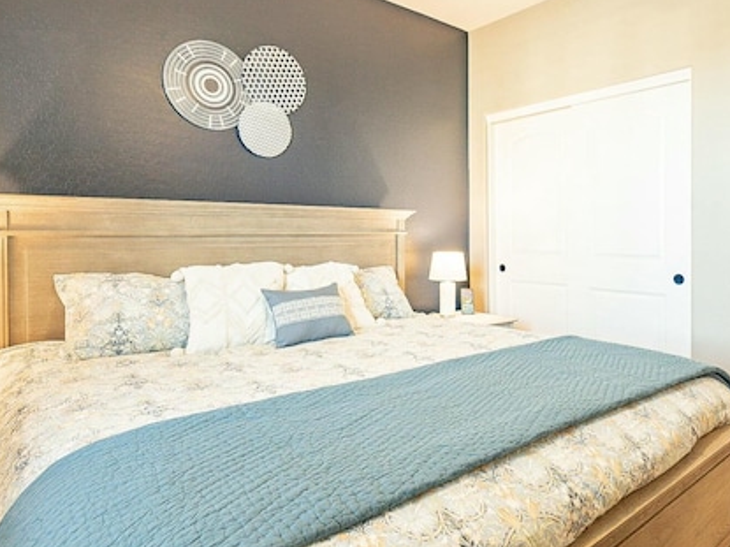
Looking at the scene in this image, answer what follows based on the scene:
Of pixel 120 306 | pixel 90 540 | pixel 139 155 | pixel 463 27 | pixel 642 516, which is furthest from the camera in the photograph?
pixel 463 27

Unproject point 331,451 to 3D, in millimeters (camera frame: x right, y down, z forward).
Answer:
(-62, 374, 1172)

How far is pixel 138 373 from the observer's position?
1947mm

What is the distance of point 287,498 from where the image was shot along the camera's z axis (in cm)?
98

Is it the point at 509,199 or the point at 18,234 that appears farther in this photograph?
the point at 509,199

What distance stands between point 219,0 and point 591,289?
9.18 ft

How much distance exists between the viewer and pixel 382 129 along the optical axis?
11.8ft

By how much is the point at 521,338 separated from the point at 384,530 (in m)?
1.56

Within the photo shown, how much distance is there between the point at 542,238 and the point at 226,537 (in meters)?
3.13

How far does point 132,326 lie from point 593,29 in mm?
3061

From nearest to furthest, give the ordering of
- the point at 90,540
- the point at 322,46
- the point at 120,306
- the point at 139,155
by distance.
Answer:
the point at 90,540 → the point at 120,306 → the point at 139,155 → the point at 322,46

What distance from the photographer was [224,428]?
1332mm

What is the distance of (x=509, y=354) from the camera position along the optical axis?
1.97m

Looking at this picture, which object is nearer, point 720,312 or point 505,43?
point 720,312

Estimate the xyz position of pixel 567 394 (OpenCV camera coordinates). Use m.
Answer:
(0.58, 0.35, 1.46)

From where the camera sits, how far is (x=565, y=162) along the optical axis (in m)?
3.37

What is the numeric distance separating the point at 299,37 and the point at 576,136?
186 centimetres

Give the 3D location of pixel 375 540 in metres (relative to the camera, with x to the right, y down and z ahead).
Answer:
(0.02, 0.44, 0.90)

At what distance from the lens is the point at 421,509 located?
98 centimetres

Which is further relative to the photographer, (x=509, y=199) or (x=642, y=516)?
(x=509, y=199)

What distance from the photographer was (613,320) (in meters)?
3.16

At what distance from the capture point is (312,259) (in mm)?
3223

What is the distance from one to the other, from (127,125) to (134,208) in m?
0.42
